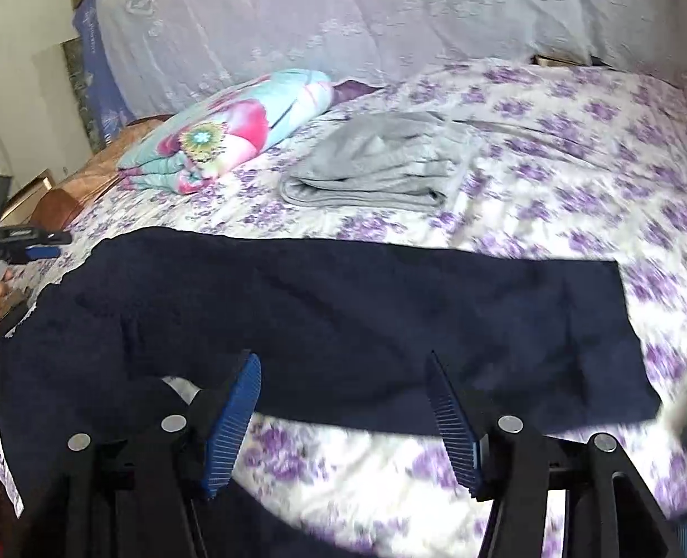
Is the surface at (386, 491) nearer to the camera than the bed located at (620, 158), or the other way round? The surface at (386, 491)
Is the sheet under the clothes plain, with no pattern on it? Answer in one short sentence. No, it has a pattern of purple flowers.
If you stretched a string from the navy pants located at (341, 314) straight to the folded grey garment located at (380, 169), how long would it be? 20.6cm
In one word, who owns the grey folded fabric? Unknown
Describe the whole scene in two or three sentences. A dark navy pair of pants is spread out on a white sheet with purple flowers. Behind it are a folded grey piece of fabric and a bundled turquoise and pink floral blanket. Black gripper fingers with blue ridged pads reach in from the bottom of the view.
